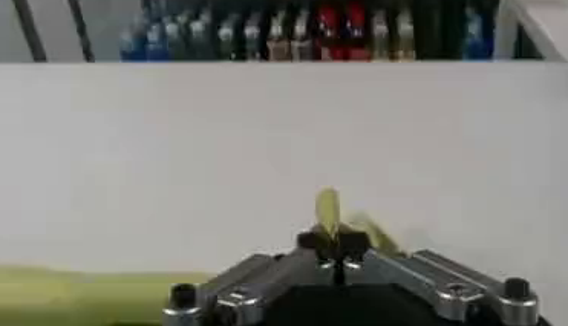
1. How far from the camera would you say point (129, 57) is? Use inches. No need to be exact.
58in.
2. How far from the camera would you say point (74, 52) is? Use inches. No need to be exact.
86in.
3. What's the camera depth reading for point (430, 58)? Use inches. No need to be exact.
51in.
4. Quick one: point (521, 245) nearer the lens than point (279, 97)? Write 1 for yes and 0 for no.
1
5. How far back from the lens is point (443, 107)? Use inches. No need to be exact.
21in.
